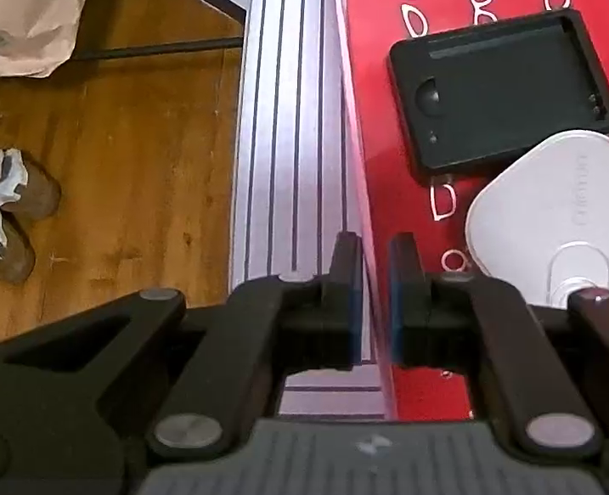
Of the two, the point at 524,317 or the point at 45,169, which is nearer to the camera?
the point at 524,317

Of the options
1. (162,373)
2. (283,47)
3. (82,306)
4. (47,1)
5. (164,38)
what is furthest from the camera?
(164,38)

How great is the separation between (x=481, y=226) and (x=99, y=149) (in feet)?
3.195

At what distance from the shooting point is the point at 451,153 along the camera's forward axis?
9.41 inches

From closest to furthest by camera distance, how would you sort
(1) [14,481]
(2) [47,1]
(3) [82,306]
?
(1) [14,481]
(2) [47,1]
(3) [82,306]

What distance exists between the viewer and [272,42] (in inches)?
11.91

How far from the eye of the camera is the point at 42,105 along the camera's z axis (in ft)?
3.704

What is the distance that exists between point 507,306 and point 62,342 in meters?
0.063

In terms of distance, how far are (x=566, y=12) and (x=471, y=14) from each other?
44 mm

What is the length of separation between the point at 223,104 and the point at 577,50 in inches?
34.26

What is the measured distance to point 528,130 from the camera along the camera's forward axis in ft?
0.782

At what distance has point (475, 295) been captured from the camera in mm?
96

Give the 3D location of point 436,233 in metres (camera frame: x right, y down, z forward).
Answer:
(0.050, -0.005, 0.242)

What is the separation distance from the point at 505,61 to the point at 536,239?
85 millimetres

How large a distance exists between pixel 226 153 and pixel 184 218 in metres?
0.128

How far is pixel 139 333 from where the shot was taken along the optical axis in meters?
0.081

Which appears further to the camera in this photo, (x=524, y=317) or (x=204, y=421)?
(x=524, y=317)

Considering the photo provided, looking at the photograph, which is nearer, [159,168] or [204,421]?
[204,421]

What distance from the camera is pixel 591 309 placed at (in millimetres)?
82

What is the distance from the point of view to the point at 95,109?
1.108m

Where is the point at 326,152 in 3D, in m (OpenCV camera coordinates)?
(0.009, -0.041, 0.273)

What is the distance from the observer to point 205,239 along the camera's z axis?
985 mm

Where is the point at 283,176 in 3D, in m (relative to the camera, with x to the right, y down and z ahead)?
(-0.009, -0.031, 0.276)
